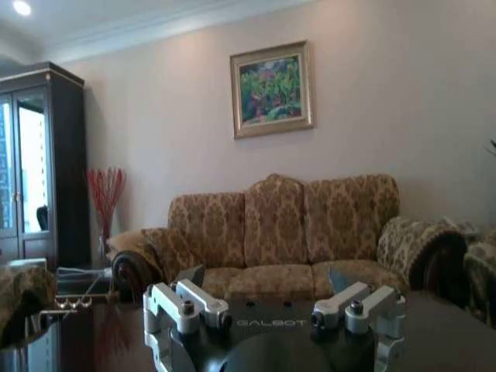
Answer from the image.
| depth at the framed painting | 8 ft. |
